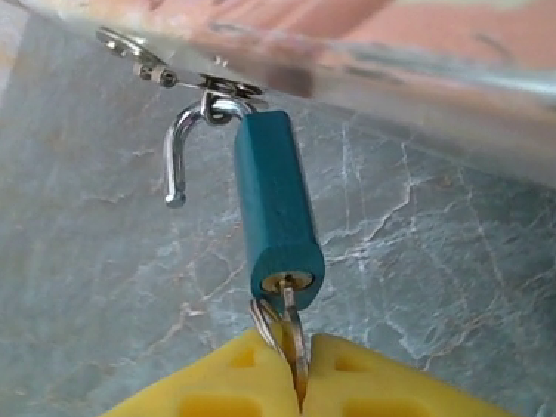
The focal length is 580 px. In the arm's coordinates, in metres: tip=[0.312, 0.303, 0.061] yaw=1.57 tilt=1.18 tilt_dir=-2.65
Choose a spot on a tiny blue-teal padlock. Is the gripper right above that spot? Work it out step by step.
Tiny blue-teal padlock: pixel (277, 201)
Where the gripper would land: (471, 381)
Error right in the image ≈ 0.013 m (measured in the arm's xy plane; from this camera angle, the point appears left of the landing spot)
Error up in the image ≈ 0.019 m
Image right, in the arm's axes = (cos(yaw), sin(yaw)) = (cos(1.57), sin(1.57)) = (0.001, 1.000)
Image up, in the arm's axes = (-sin(yaw), cos(yaw)) = (-1.000, 0.001)
Move = error right × image right + error up × image up = 0.013 × (0.001, 1.000) + 0.019 × (-1.000, 0.001) = (-0.019, 0.013) m
New position = tip + move = (0.312, 0.303) + (-0.019, 0.013) = (0.293, 0.316) m
Length of the move = √((-0.019)² + 0.013²) = 0.023 m
Lined up (within 0.02 m)? 0.023 ≥ 0.02, so no
